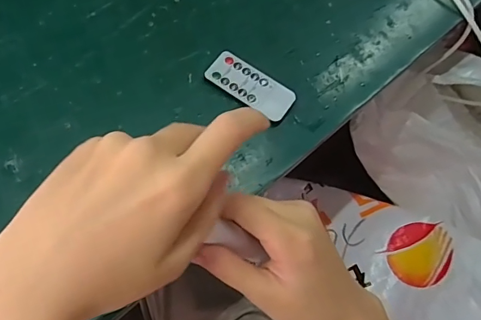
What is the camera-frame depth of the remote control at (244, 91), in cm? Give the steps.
Opposite edges: (212, 62), (288, 111)
True size parallel to the image plane ≈ 8.6 cm
Size in the image = √((288 - 212)² + (111 - 62)²) = 90 px
Focal length ≈ 440 px
Depth = focal length · true size / size in the image = 440 · 8.6 / 90 = 42.0 cm
